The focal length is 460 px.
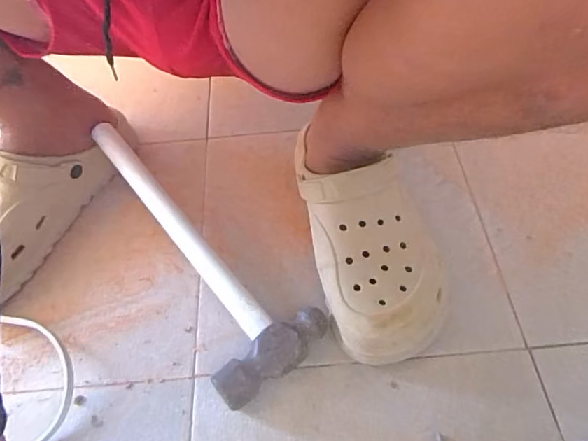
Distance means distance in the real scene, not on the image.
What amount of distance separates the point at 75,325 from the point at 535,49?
0.430 meters

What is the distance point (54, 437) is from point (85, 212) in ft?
0.783

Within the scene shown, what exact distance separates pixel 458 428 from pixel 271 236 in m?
0.246

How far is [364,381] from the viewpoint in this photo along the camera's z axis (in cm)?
39.1

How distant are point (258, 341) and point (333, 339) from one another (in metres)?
0.068

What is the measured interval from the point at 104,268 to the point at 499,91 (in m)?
0.409

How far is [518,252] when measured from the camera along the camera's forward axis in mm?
449

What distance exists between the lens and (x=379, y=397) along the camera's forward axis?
14.98 inches

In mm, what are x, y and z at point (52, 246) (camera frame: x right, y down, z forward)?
(-252, 27, 481)

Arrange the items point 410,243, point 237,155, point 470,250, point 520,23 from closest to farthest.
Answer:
point 520,23 < point 410,243 < point 470,250 < point 237,155

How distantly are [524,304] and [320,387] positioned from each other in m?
0.202

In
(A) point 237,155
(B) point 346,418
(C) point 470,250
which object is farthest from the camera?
(A) point 237,155

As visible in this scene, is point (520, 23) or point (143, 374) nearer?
point (520, 23)

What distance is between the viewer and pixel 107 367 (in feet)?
1.341

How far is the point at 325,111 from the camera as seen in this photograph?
40.4 cm

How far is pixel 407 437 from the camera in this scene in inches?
14.12

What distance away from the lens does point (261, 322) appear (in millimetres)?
394

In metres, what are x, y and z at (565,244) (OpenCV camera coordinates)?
(0.268, 0.024, 0.453)

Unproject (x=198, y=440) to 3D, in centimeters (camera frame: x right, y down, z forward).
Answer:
(-7.7, 17.6, 36.8)

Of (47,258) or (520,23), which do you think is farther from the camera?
(47,258)

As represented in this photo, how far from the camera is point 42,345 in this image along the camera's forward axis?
1.391 ft

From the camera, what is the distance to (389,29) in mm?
190

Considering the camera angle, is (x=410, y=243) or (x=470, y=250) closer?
(x=410, y=243)
